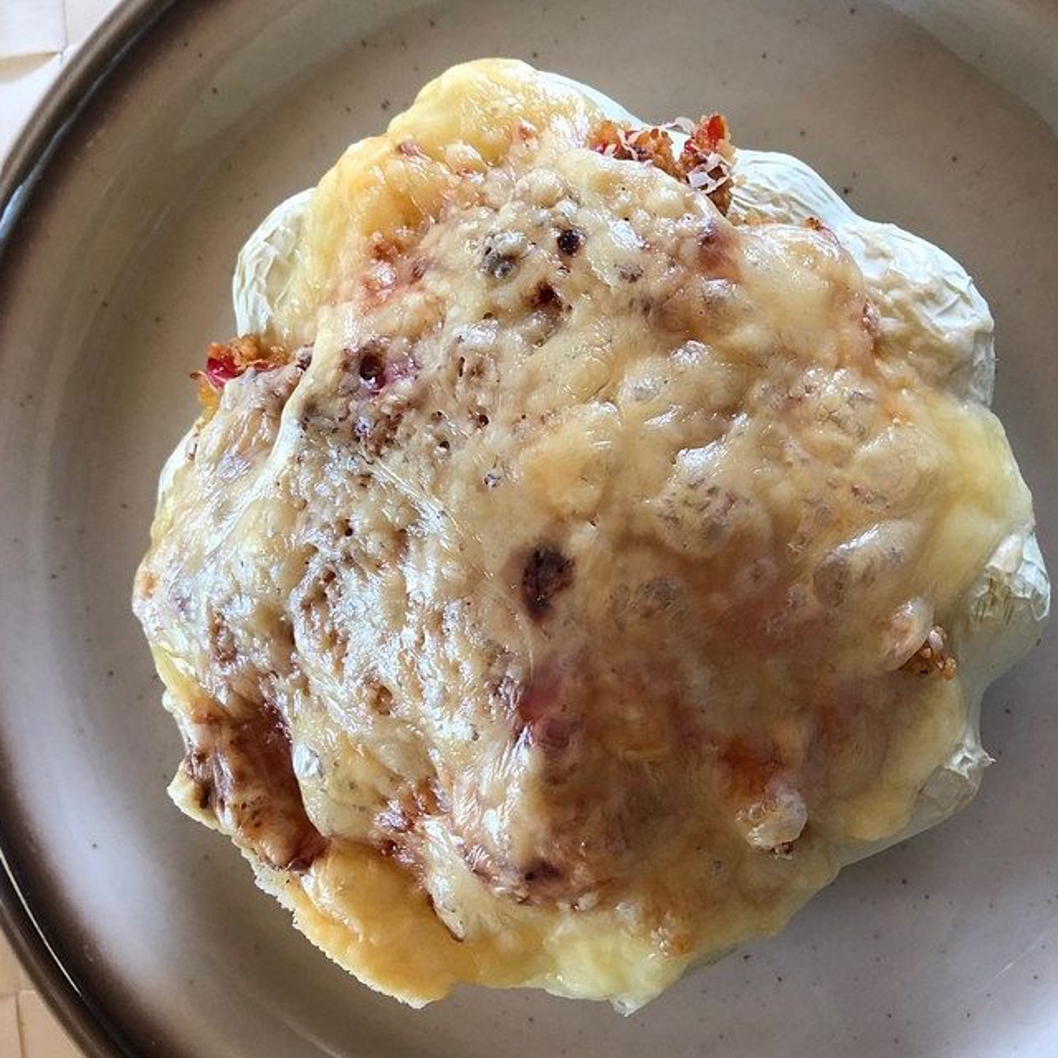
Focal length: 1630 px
Q1. Is the golden cheese crust more distant from the camera than 0.1 m? Reply YES or NO.
A1. YES

Q2. In terms of distance to the camera, which is greater: the spot at pixel (x=837, y=506) or the spot at pixel (x=32, y=419)?
A2. The spot at pixel (x=32, y=419)

Q3. Determine whether the spot at pixel (x=263, y=754) is positioned at a distance of less than 0.1 m from the camera. Reply YES or NO.
A3. NO

Q4. Estimate the camera's range to the spot at pixel (x=433, y=638). Give it in metres.
A4. 0.273 m

Q5. How long would a straight line from the spot at pixel (x=263, y=754) to the golden cheese crust @ (x=566, y=557) be in metres?
A5. 0.077 m

